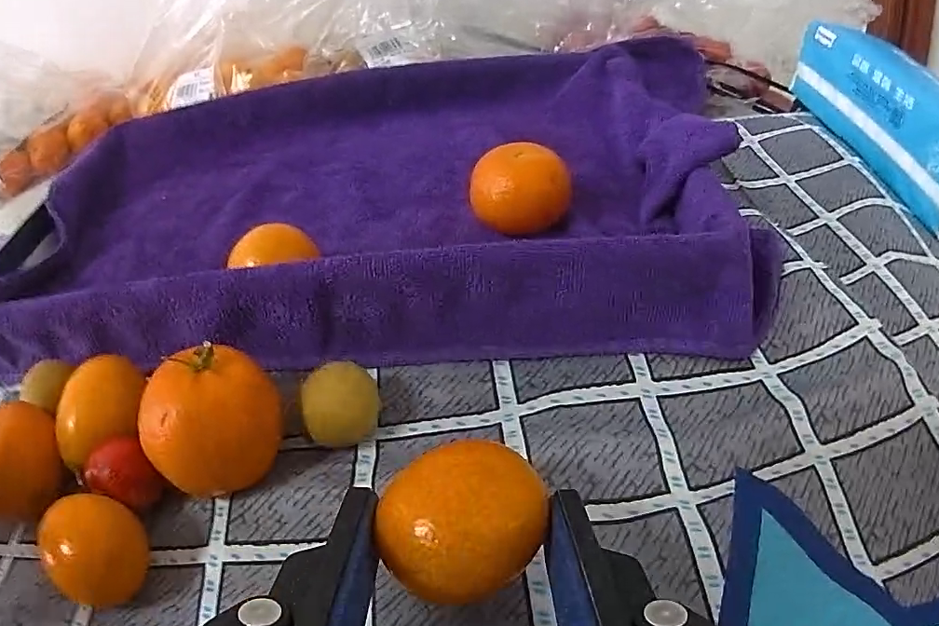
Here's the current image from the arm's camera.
Question: The purple towel at column 366, row 160 is fixed. To meet it, should the bigger orange at column 464, row 517 go farther from the camera or closer to the camera? Reply with one of those two words.
Answer: farther

Question: Suppose the fingers open to 0.02 m. Is the bigger orange at column 464, row 517 too wide to slip between them? Write 1 for yes and 0 for no.
Answer: 1

Question: Moving the bigger orange at column 464, row 517 toward the purple towel at column 366, row 160: up or down, as seen in the picture?
Answer: up

